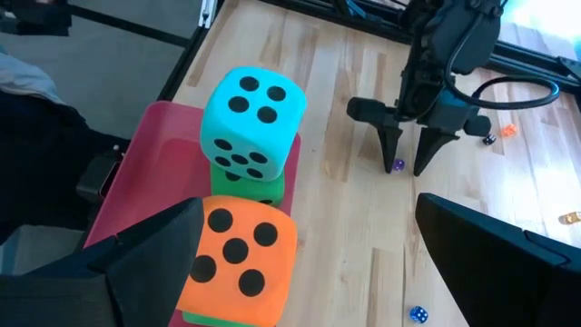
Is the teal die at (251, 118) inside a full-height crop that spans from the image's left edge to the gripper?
yes

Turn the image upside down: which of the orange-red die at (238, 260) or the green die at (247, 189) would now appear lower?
the green die

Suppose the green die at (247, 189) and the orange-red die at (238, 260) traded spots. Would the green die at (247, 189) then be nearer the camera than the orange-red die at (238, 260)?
yes

